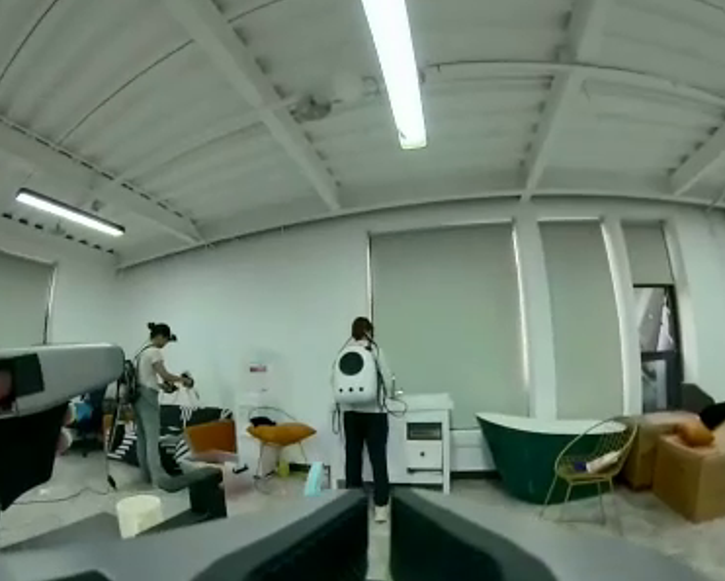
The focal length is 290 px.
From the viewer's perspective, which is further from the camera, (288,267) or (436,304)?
(288,267)

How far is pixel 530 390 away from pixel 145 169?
4.061 meters

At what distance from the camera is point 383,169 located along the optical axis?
2.694 metres

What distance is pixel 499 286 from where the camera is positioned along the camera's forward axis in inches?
108.54

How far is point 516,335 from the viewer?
2602 mm

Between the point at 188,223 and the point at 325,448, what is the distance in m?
3.034

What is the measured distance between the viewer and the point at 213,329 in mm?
3345

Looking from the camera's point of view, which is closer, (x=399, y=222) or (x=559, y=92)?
(x=559, y=92)

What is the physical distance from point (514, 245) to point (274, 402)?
2.979 metres

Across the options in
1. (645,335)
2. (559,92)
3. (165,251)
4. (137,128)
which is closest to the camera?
(559,92)

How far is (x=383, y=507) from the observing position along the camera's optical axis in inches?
65.80

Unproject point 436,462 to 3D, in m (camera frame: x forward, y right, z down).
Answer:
(1.949, 0.565, 1.296)

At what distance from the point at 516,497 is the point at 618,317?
199.2 cm

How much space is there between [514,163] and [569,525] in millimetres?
2906

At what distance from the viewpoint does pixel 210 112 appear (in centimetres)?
190.2

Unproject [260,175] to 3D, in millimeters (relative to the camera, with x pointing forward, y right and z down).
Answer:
(2710, -951, -1103)

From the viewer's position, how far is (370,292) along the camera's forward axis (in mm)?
3018

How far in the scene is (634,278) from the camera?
2413 millimetres

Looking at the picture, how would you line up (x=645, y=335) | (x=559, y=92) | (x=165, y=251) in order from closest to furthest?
(x=559, y=92)
(x=645, y=335)
(x=165, y=251)

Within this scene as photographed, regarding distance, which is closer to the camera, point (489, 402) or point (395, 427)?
point (395, 427)

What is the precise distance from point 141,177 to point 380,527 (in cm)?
355.2

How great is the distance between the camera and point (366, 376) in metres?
1.920

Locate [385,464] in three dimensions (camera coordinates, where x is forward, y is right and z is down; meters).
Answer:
(1.833, 0.159, 1.215)
